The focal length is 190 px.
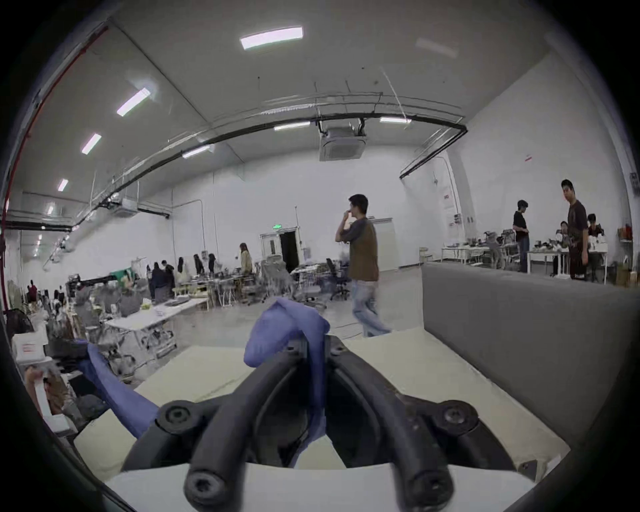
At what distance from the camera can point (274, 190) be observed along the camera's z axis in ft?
22.76

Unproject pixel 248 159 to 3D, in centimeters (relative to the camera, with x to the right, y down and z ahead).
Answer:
(-293.7, -401.0, 679.5)

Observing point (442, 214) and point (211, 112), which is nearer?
point (211, 112)

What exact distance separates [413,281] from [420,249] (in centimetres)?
256.1

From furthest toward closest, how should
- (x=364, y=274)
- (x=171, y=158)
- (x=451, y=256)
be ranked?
(x=451, y=256) → (x=171, y=158) → (x=364, y=274)

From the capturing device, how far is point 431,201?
673.0cm

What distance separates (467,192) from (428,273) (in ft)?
22.70

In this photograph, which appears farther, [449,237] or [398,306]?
[449,237]

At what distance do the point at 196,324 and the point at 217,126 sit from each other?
5.19 metres

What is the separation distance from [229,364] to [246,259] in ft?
14.93

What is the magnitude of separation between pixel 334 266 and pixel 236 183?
18.221ft

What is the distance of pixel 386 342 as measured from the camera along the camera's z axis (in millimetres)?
1182

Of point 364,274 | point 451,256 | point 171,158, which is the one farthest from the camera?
point 451,256

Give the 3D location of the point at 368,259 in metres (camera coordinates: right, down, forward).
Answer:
(0.516, 0.036, 1.992)

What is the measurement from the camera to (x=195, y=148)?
3.08m

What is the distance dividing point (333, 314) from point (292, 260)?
400.0 cm

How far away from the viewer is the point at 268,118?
4366mm

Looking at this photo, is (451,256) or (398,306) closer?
(398,306)

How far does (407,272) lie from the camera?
6.20 meters

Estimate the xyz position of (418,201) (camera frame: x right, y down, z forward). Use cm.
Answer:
(395.1, -222.9, 677.4)

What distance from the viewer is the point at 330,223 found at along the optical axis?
6.93 m

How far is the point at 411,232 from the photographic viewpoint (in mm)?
6851

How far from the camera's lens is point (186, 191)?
697.2 cm
